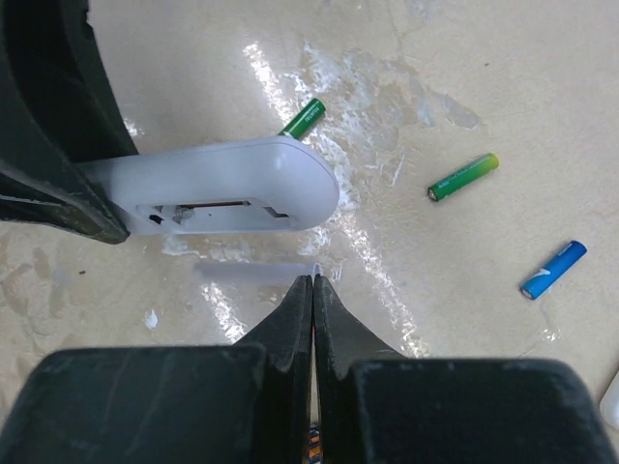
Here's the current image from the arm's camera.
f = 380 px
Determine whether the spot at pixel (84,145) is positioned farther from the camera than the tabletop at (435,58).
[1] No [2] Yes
[1] No
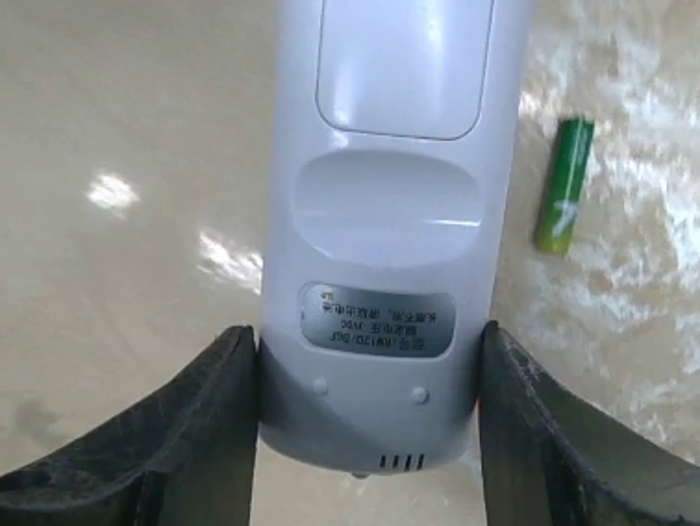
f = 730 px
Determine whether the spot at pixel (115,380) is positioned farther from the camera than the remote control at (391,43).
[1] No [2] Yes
[2] Yes
